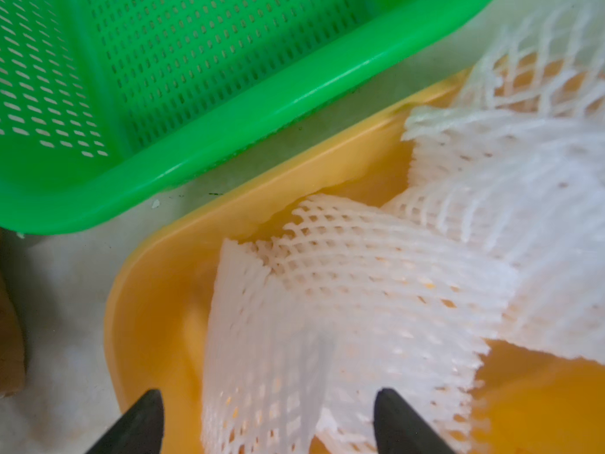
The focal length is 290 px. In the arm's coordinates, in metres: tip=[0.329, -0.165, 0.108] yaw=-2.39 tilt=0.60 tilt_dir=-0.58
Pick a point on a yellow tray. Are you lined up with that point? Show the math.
Yellow tray: pixel (162, 262)
Going straight down, the gripper lands at: (280, 372)
Error right in the picture ≈ -0.063 m
Error up in the picture ≈ 0.047 m
Picture right, in the arm's axes = (cos(yaw), sin(yaw)) = (cos(-2.39), sin(-2.39)) = (-0.731, -0.683)
Picture up, in the arm's axes = (-sin(yaw), cos(yaw)) = (0.683, -0.731)
Move = error right × picture right + error up × picture up = -0.063 × (-0.731, -0.683) + 0.047 × (0.683, -0.731) = (0.078, 0.009) m
New position = tip + move = (0.329, -0.165) + (0.078, 0.009) = (0.407, -0.156) m
Length of the move = √(0.078² + 0.009²) = 0.079 m
Lined up (within 0.02 m)? 0.079 ≥ 0.02, so no
